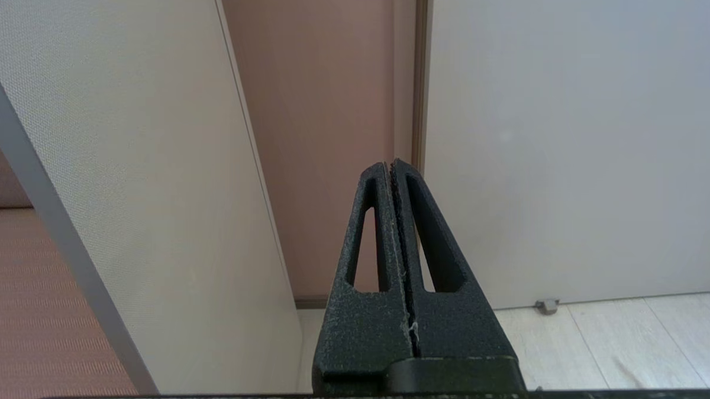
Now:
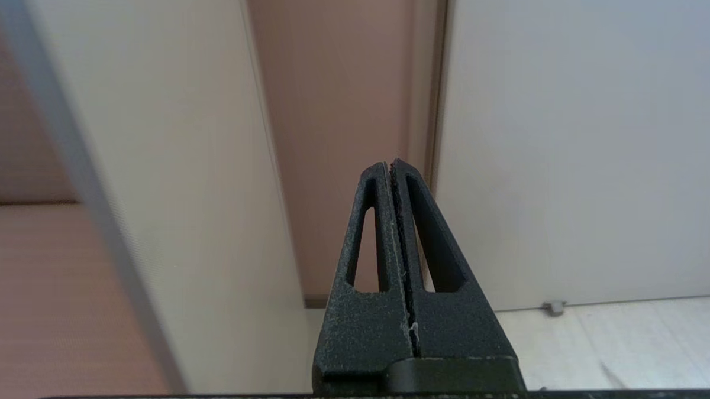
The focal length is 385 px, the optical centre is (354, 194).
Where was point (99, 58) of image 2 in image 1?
[46, 65]
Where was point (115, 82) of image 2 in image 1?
[65, 88]
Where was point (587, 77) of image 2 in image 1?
[570, 74]
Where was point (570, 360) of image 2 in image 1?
[562, 359]
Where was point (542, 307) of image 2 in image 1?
[535, 306]
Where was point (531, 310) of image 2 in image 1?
[524, 308]
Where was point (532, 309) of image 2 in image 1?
[525, 307]
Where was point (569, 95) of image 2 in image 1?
[552, 92]
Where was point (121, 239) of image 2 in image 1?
[75, 243]
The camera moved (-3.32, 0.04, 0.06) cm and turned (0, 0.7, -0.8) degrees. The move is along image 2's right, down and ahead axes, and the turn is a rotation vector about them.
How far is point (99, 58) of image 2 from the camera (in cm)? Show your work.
In image 1: (46, 65)
Lens distortion: small
Corrected for the turn = (46, 65) rotated by (0, -0.7, 0.8) degrees = (40, 59)
Parallax in x = 40 - 99 = -59 px
Pixels from centre = 40 - 354 = -314 px
Depth = (focal length * move right - pixels from centre * move ahead) / parallax = (385 * (-3.32) - (-314) * 0.06) / (-59) = (-1278.2 - (-18.84)) / (-59) = -1259.36 / (-59) = 21.3 cm
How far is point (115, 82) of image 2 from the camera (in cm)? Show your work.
In image 1: (65, 88)
Lens distortion: small
Corrected for the turn = (65, 88) rotated by (0, -0.7, 0.8) degrees = (59, 83)
Parallax in x = 59 - 115 = -56 px
Pixels from centre = 59 - 354 = -295 px
Depth = (focal length * move right - pixels from centre * move ahead) / parallax = (385 * (-3.32) - (-295) * 0.06) / (-56) = (-1278.2 - (-17.7)) / (-56) = -1260.5 / (-56) = 22.5 cm
